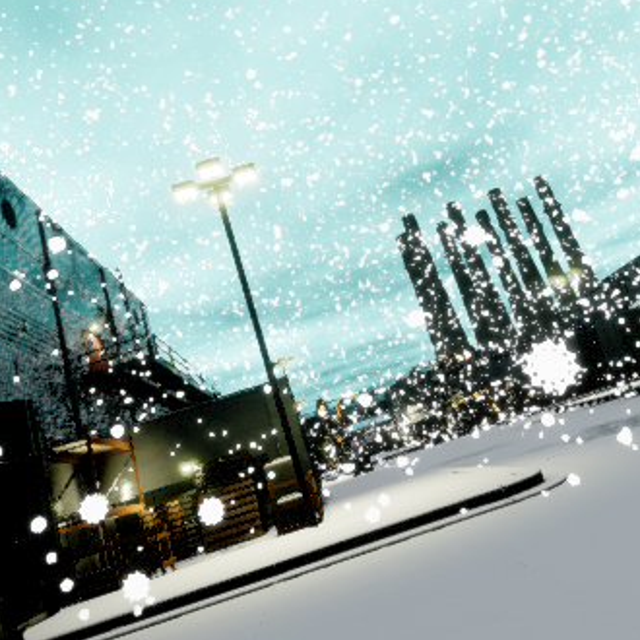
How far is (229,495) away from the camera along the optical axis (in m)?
21.3

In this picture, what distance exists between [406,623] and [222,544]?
1544 cm

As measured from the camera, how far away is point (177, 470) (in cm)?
2391

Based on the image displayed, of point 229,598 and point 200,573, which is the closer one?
point 229,598

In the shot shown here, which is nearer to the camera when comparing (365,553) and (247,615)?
(247,615)

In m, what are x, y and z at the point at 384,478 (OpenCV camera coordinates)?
(2.86, 7.05, 28.83)

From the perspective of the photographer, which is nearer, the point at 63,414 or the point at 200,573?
the point at 200,573

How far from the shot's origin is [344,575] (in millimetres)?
9592

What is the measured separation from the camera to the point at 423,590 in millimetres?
7030

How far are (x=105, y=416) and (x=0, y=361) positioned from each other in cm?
933

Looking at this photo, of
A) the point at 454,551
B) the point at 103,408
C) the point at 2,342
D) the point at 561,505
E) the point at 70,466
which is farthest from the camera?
the point at 103,408

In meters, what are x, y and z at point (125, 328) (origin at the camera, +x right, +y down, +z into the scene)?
(-11.58, 0.44, 36.49)

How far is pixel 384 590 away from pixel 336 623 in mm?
1007

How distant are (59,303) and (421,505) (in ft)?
60.2

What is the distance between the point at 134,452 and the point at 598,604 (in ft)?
70.4

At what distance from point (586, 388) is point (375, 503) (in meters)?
72.5

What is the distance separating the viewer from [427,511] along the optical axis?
1144cm

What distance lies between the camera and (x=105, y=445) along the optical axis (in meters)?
20.6

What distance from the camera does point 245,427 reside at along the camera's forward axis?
24.3 meters

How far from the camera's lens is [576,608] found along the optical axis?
4973mm

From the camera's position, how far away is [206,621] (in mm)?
9437

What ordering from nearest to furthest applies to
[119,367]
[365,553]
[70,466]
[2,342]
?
[365,553]
[2,342]
[70,466]
[119,367]

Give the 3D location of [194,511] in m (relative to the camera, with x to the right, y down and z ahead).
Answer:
(-4.29, 6.39, 21.49)
